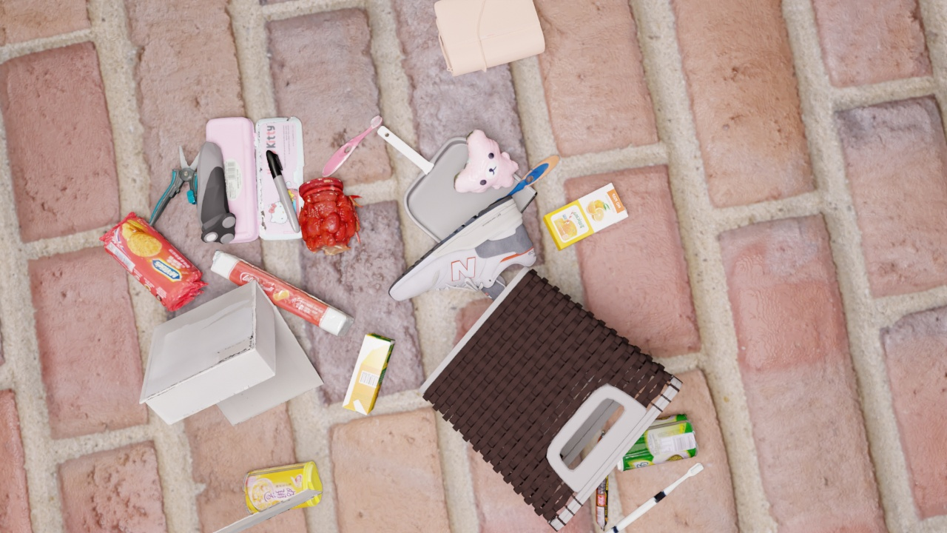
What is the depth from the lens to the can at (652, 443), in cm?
103.4
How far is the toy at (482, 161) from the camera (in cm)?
104.7
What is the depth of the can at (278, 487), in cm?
104.7
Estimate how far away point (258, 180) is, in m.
1.066
